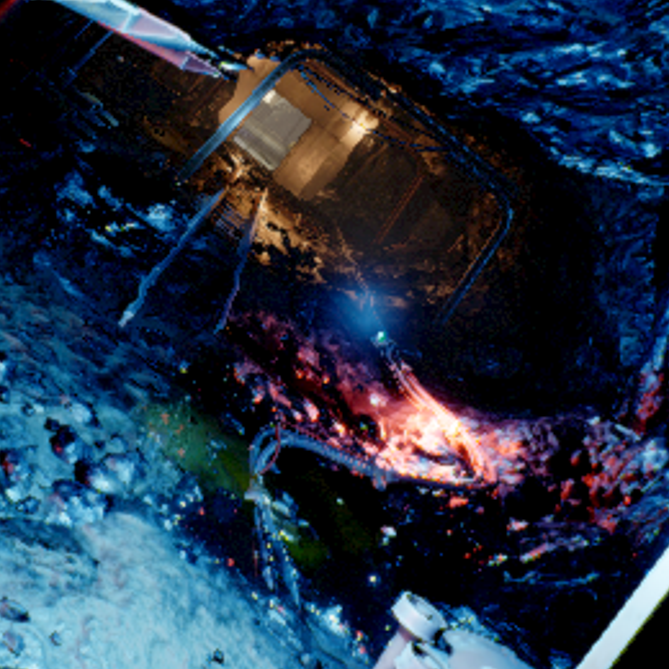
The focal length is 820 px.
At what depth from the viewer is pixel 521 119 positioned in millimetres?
6571

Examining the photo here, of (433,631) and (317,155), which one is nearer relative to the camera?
(433,631)

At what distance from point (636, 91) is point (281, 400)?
14.4 ft

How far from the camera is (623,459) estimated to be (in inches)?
366

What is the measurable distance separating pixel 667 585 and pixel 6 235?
18.0 feet

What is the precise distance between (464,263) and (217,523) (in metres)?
14.3

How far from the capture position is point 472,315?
15.6 meters

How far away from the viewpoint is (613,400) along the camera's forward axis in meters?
11.0

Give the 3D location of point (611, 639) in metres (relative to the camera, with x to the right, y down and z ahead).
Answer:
(0.85, 0.92, 2.93)

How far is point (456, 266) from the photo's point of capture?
1932cm

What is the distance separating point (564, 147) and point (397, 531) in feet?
12.0

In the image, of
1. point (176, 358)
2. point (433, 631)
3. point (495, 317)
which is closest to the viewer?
point (433, 631)

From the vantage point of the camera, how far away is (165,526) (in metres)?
4.90

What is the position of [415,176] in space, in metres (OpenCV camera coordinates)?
(2.47, -5.11, 25.78)

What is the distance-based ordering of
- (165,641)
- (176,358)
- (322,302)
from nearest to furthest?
(165,641) → (176,358) → (322,302)

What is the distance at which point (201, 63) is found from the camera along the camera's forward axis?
288 inches

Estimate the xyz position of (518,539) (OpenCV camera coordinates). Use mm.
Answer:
(1571, 1710, 7924)

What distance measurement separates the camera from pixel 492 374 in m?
14.1

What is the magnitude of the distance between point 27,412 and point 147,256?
454 centimetres

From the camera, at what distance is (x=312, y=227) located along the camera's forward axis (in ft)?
73.5

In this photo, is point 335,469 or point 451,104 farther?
point 451,104

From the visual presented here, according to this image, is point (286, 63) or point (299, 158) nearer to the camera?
point (286, 63)

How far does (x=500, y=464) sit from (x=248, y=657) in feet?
17.4
